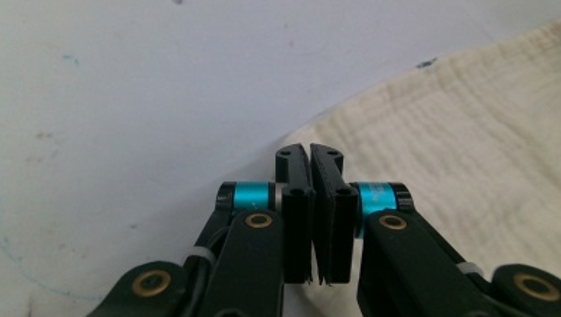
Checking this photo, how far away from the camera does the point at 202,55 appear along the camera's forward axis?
0.449 feet

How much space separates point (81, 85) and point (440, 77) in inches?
7.04

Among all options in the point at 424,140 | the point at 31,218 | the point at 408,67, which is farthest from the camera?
the point at 408,67

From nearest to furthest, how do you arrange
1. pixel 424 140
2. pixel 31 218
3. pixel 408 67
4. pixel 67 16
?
1. pixel 31 218
2. pixel 67 16
3. pixel 424 140
4. pixel 408 67

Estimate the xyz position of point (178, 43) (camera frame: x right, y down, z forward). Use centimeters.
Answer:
(-4.5, -5.1, 13.6)

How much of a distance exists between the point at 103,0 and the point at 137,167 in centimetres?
8.5

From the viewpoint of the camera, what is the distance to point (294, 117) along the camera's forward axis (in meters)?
0.14

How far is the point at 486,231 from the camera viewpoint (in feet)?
0.45

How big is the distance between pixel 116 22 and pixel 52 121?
0.05 meters

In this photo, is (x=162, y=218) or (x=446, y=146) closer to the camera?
(x=162, y=218)

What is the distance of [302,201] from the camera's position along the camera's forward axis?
0.255ft

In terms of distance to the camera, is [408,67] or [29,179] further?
[408,67]

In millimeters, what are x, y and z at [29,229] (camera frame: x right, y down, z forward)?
(-73, 21, 88)

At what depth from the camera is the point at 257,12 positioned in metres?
0.16

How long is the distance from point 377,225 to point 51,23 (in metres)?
0.14

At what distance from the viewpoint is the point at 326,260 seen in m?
0.08

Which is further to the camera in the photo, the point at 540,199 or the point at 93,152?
the point at 540,199

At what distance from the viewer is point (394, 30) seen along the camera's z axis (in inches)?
7.43

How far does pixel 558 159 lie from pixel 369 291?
0.572ft

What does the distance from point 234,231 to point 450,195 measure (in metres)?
0.11

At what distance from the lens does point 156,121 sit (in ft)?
0.38

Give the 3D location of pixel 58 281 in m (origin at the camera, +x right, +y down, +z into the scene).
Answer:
(-0.061, 0.034, 0.084)

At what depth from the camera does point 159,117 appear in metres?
0.12
